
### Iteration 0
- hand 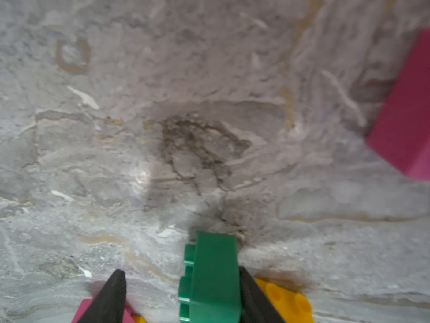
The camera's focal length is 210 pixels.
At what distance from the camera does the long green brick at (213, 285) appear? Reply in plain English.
I'd estimate 82 millimetres.

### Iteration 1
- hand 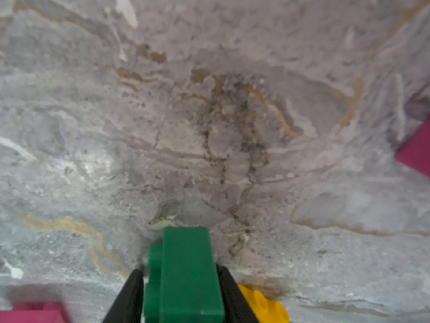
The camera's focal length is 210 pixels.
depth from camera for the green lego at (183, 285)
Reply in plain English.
That's 68 millimetres.
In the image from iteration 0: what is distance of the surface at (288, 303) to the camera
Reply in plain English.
110 millimetres from the camera.
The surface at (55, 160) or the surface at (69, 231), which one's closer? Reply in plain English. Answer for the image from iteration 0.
The surface at (55, 160) is closest.
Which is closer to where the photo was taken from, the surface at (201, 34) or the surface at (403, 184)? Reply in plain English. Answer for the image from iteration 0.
The surface at (201, 34) is closer.
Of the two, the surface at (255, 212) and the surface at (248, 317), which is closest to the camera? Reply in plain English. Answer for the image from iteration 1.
It's the surface at (248, 317).
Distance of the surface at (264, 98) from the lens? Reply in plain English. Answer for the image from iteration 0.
Its depth is about 72 millimetres.
